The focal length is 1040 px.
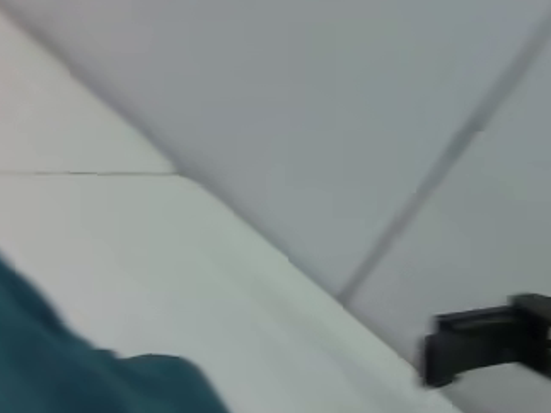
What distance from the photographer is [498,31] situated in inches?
32.55

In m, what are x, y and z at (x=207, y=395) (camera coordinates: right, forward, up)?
(-0.037, 0.569, -0.104)

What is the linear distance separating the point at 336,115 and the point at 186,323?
288 millimetres

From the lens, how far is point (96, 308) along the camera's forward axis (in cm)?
60.6

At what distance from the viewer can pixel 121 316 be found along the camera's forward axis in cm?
61.8

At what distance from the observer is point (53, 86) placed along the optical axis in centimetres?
90.4

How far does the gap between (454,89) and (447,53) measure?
0.030 meters

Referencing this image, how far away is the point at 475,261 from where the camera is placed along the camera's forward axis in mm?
846

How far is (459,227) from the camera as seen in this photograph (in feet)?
2.789

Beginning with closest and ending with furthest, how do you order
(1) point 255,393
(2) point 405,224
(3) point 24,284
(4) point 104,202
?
(3) point 24,284 < (1) point 255,393 < (4) point 104,202 < (2) point 405,224

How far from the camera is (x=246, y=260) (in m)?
0.834

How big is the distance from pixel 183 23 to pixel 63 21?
125mm

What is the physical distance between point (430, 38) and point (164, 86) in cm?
24.8

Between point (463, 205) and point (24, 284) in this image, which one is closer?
point (24, 284)

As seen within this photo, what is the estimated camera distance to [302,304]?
0.832 meters

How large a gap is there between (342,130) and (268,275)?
144mm

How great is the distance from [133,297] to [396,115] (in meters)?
0.316

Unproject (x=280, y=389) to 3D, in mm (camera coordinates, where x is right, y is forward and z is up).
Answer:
(3, 667, -118)

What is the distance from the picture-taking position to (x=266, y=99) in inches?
35.69

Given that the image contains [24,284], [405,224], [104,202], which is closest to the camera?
[24,284]

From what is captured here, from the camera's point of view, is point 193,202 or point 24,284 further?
point 193,202

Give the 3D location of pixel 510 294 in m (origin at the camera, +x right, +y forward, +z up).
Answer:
(0.189, 0.835, -0.071)
